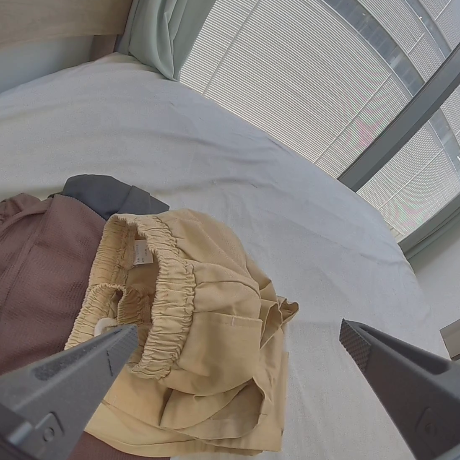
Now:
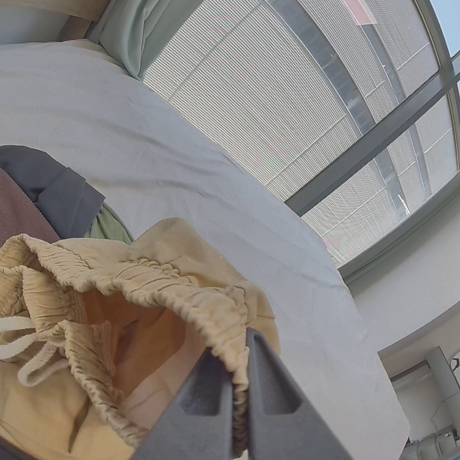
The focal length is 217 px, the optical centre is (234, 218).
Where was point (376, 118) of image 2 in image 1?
[424, 76]
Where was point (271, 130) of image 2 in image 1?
[316, 104]
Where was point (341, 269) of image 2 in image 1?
[402, 243]
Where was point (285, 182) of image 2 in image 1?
[337, 155]
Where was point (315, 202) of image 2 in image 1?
[372, 172]
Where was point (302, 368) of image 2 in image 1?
hidden
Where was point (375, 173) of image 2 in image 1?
[431, 135]
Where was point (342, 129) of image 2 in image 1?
[389, 91]
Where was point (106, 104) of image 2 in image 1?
[151, 113]
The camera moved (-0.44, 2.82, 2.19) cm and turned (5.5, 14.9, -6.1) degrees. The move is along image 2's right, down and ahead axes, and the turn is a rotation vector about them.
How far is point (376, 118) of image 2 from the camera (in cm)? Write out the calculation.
Match in image 1: (424, 76)
Lens distortion: too large to triangulate
Depth ≈ 128.3 cm
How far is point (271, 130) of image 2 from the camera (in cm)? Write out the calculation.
Match in image 1: (316, 104)
Lens distortion: too large to triangulate
Depth ≈ 124.2 cm
